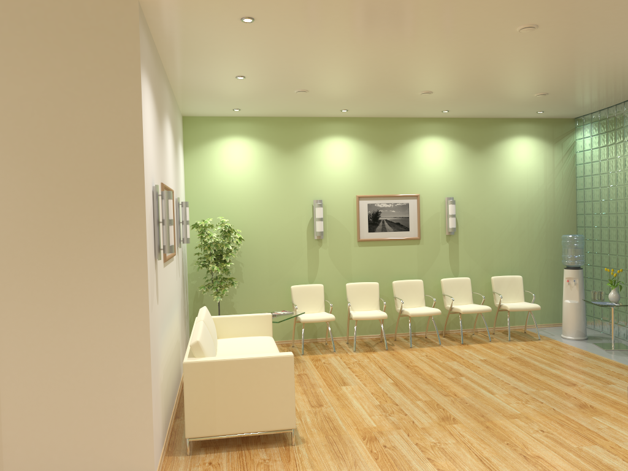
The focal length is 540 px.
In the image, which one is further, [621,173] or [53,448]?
[621,173]

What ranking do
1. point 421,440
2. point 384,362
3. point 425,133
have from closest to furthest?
point 421,440, point 384,362, point 425,133

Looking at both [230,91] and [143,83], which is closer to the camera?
[143,83]

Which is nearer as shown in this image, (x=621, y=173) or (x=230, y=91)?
(x=230, y=91)

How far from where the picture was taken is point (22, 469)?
3.65m

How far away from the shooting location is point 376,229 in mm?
8258

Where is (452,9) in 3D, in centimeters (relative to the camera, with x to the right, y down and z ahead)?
(103, -167, 403)

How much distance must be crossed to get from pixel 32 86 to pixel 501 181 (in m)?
6.94

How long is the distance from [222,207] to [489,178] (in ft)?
13.7

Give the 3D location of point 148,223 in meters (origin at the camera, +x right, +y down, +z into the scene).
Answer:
(-1.17, -0.08, 3.84)

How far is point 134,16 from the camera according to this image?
3704mm

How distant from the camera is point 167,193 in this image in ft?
13.7

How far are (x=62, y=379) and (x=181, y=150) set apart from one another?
431 centimetres

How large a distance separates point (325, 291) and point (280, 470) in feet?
14.1

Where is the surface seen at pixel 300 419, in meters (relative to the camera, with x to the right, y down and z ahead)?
(-0.12, 1.68, 4.96)

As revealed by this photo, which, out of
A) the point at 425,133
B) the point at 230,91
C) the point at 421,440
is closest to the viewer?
the point at 421,440

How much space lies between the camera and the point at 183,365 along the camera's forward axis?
4.23 meters

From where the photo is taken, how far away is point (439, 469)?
12.8 feet

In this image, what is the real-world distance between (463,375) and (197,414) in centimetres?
327

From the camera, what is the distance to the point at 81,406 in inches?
146

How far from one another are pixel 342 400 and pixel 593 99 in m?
5.29

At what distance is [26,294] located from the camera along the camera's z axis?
363 centimetres

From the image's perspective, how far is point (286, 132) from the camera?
26.2 feet
